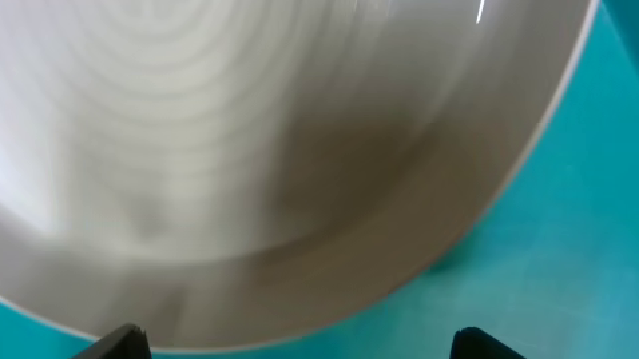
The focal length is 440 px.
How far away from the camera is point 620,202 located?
0.355ft

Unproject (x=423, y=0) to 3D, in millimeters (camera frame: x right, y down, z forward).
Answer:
(23, -40, 98)

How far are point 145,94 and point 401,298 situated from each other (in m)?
0.089

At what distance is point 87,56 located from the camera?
0.368 feet

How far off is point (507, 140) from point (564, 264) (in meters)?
0.045

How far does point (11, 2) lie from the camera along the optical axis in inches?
4.39

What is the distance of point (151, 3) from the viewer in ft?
0.352

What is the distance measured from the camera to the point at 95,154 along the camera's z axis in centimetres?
11.8

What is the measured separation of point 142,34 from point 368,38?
0.057 meters

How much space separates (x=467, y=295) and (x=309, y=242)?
0.150 feet

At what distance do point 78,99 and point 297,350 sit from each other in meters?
0.096

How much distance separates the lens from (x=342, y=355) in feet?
0.421

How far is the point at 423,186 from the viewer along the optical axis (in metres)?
0.104

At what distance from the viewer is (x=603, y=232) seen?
0.111 m

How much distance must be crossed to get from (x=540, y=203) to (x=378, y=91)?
0.164 ft

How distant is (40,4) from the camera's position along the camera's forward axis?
0.111 m

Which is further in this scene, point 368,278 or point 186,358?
point 186,358

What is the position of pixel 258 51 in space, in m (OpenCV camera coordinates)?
(-0.015, -0.031, 0.106)

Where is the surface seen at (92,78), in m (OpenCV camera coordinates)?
(-0.061, -0.027, 0.113)

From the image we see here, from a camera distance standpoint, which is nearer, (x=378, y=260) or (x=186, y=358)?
(x=378, y=260)

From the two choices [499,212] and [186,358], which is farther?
[186,358]
